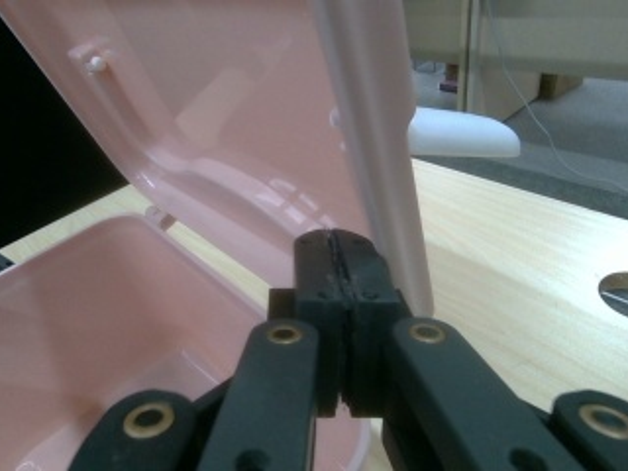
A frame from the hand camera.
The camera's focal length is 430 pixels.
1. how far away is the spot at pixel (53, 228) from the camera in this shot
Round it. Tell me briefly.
In camera coordinates, the spot at pixel (53, 228) has a depth of 51 cm.
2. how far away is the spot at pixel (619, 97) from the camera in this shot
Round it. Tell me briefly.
In camera coordinates, the spot at pixel (619, 97) has a depth of 188 cm.
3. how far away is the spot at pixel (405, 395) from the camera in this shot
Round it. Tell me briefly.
In camera coordinates, the spot at pixel (405, 395) has a depth of 6 cm.
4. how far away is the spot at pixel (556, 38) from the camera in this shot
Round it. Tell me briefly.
In camera coordinates, the spot at pixel (556, 38) has a depth of 132 cm.
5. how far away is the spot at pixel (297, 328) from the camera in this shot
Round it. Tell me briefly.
In camera coordinates, the spot at pixel (297, 328) has a depth of 7 cm.
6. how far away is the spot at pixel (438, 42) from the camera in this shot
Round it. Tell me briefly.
In camera coordinates, the spot at pixel (438, 42) has a depth of 161 cm.
